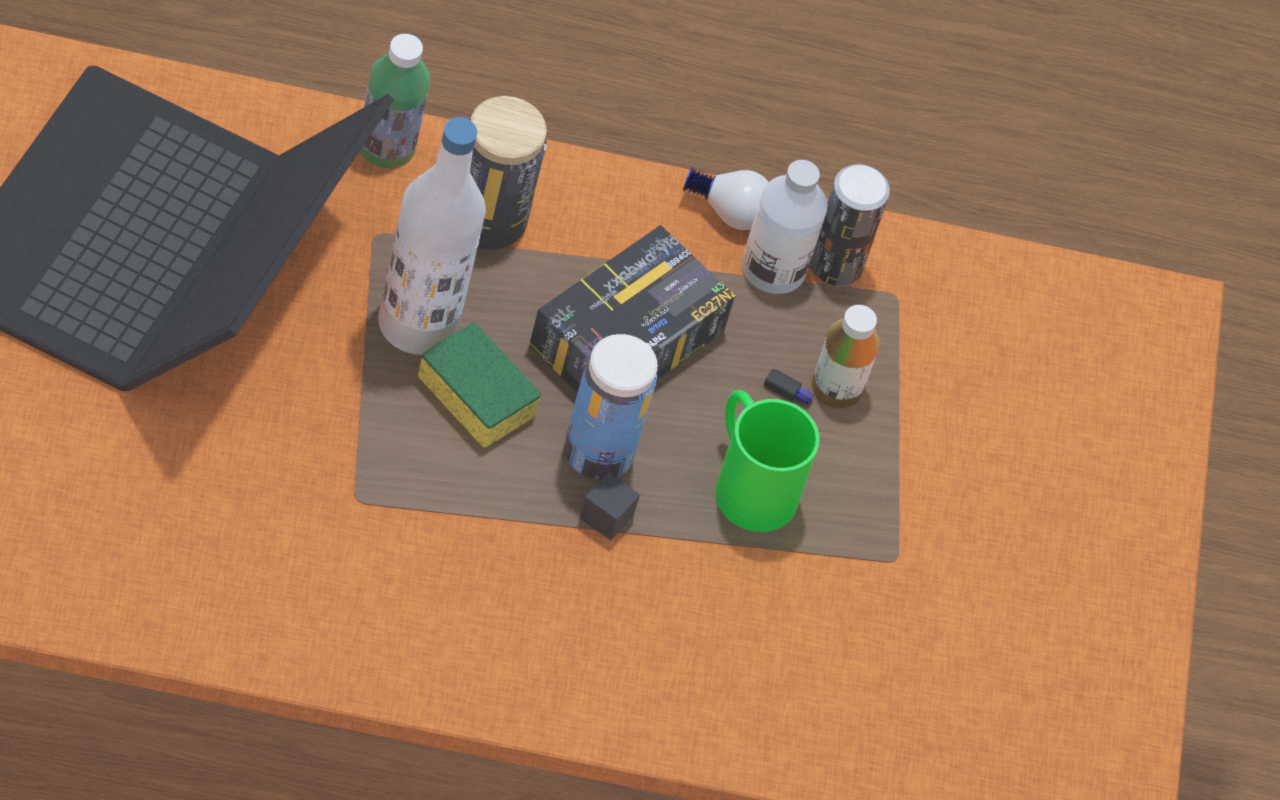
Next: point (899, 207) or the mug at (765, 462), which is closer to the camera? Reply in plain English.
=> Should be the mug at (765, 462).
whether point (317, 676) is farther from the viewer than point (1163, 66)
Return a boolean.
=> False
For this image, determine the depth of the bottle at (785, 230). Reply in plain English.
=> The depth is 15.9 feet.
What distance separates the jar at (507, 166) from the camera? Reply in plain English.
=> The depth is 15.7 feet.
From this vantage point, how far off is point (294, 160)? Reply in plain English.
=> Its depth is about 15.9 feet.
